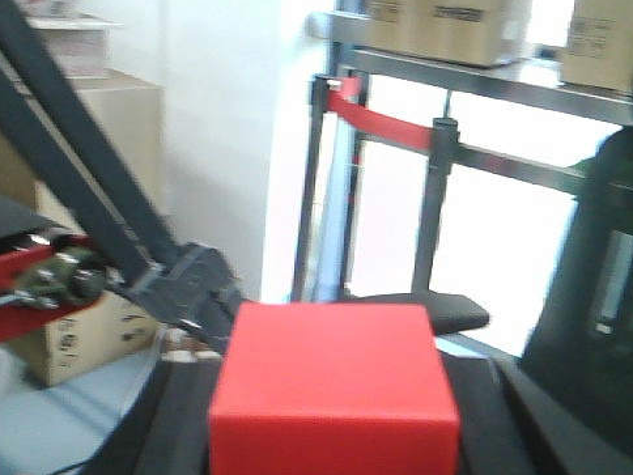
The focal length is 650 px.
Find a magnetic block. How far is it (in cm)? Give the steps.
Position in the image: (331, 444)
Opposite edges: (209, 431), (459, 431)
Size in pixels = 459 - 209 = 250 px
Physical size ≈ 3.1 cm
Depth = focal length × physical size / size in pixels = 650 × 3.1 / 250 = 8.1 cm
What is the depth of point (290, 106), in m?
1.50
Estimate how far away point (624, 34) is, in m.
0.88
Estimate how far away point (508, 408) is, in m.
0.10
